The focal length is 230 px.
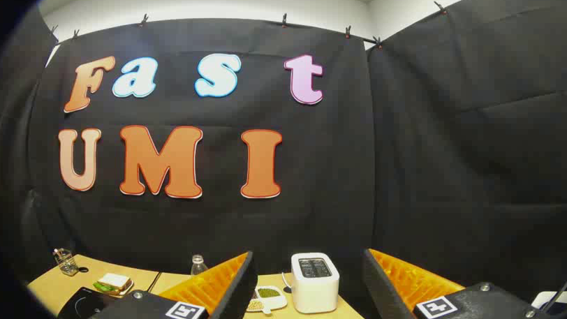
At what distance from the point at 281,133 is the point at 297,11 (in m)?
1.98

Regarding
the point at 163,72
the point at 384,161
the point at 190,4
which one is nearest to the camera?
the point at 163,72

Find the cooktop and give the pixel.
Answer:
(80,303)

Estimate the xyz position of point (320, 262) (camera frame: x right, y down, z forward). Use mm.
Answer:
(100, 342, 583)

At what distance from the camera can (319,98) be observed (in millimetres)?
959

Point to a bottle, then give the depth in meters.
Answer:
[197, 265], 0.510 meters

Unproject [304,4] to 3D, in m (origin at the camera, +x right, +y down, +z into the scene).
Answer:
(0.176, -1.981, 1.950)

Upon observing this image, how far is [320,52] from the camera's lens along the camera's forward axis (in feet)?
3.29

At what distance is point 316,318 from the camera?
461mm

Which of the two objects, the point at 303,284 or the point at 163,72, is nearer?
the point at 303,284

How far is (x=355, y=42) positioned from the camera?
1.07 m

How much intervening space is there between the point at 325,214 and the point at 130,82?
3.664 feet

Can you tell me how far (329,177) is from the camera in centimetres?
96.3

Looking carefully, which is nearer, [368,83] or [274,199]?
[274,199]

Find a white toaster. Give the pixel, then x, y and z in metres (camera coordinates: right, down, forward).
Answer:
(315,280), at (0.074, 0.351, 0.488)

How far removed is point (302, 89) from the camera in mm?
931

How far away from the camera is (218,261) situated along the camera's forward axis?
32.44 inches

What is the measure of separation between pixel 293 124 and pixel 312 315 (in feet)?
2.63

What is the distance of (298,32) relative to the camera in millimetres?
995

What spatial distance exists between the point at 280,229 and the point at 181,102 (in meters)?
0.72
